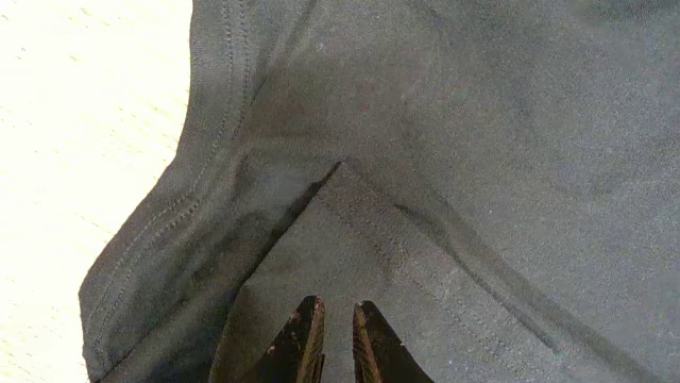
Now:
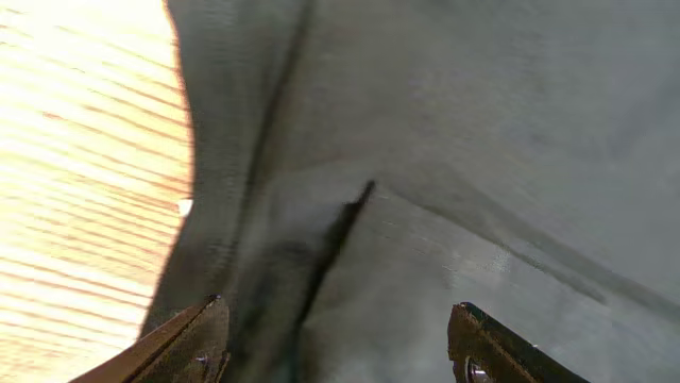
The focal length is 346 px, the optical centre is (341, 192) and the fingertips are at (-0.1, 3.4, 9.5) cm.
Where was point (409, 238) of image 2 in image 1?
[361, 222]
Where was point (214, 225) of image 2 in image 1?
[189, 178]
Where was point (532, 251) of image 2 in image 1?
[488, 275]
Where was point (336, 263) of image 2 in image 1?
[288, 231]
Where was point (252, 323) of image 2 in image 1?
[200, 272]
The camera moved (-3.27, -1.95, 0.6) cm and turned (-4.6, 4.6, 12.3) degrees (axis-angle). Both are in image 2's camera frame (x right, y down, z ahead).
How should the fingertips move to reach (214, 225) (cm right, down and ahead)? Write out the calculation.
Match in image 1: (189, 178)
Lens distortion: small
With the camera's turn undone = (189, 178) rotated by (4.6, -4.6, -12.3) degrees = (152, 186)
Shift in x = 152 - 214 = -62 px
Pixels from centre = 152 - 341 = -189 px
Depth = (focal length * move right - pixels from centre * move ahead) / shift = (346 * (-3.27) - (-189) * 0.6) / (-62) = (-1131.42 - (-113.4)) / (-62) = -1018.02 / (-62) = 16.4 cm
Right of the camera = (x - centre x) * depth / focal length = (214 - 341) * 16.4 / 346 = -6.0 cm
Down from the camera = (y - centre y) * depth / focal length = (225 - 192) * 16.4 / 346 = 1.6 cm
From the fingertips = (right, down, depth) - fingertips = (-6.0, 1.6, 16.4) - (-0.1, 3.4, 9.5) = (-5.9, -1.8, 6.9) cm
Between the fingers? no
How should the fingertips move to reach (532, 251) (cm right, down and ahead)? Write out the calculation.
Match in image 1: (488, 275)
Lens distortion: small
With the camera's turn undone = (488, 275) rotated by (4.6, -4.6, -12.3) degrees = (465, 216)
Shift in x = 465 - 532 = -67 px
Pixels from centre = 465 - 341 = 124 px
Depth = (focal length * move right - pixels from centre * move ahead) / shift = (346 * (-3.27) - 124 * 0.6) / (-67) = (-1131.42 - 74.4) / (-67) = -1205.82 / (-67) = 18.0 cm
Right of the camera = (x - centre x) * depth / focal length = (532 - 341) * 18.0 / 346 = 9.9 cm
Down from the camera = (y - centre y) * depth / focal length = (251 - 192) * 18.0 / 346 = 3.1 cm
From the fingertips = (right, down, depth) - fingertips = (9.9, 3.1, 18.0) - (-0.1, 3.4, 9.5) = (10.0, -0.3, 8.5) cm
Between the fingers? no
